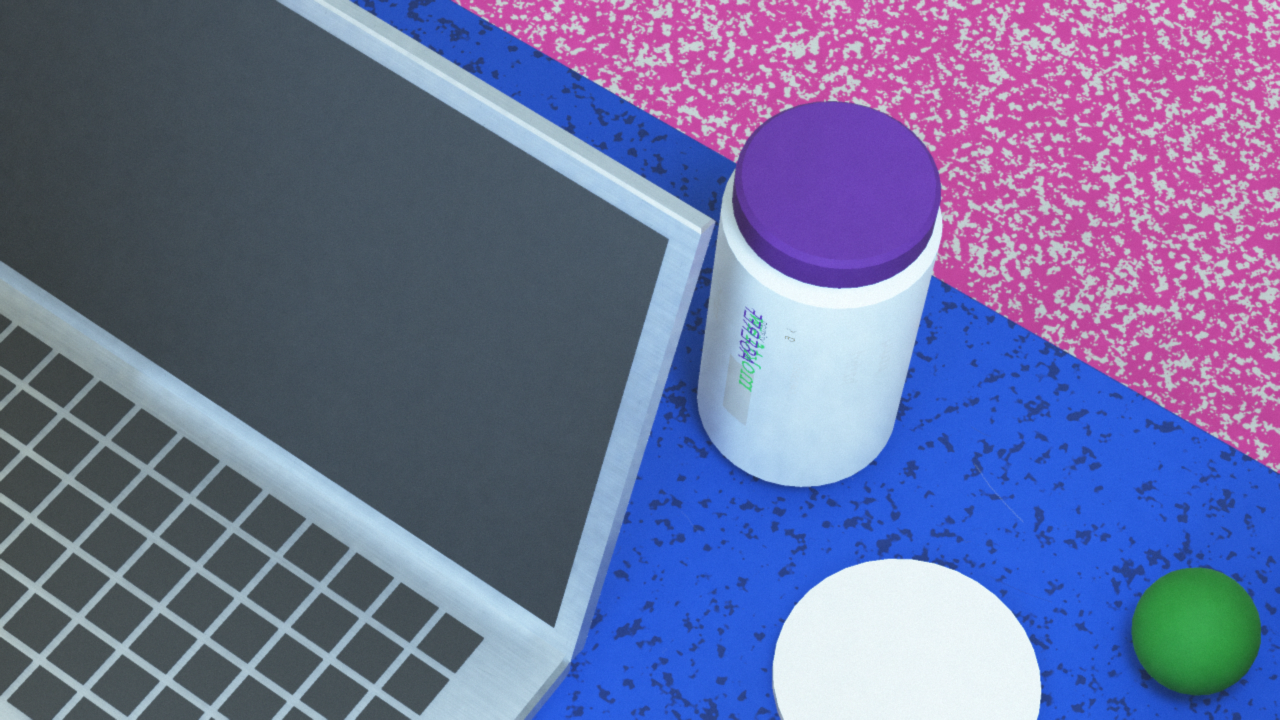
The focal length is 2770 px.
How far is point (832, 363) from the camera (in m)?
0.901
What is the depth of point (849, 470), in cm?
96.8
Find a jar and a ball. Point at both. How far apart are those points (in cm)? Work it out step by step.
Jar: at (817, 291), depth ≈ 87.2 cm
Ball: at (1196, 631), depth ≈ 90.8 cm
Gap in the image plane ≈ 16.8 cm
Depth gap = 90.8 - 87.2 = 3.6 cm
Total distance = √(gap in the image plane² + depth gap²) = √(16.8² + 3.6²) = 17.2 cm
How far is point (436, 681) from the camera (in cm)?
91.4
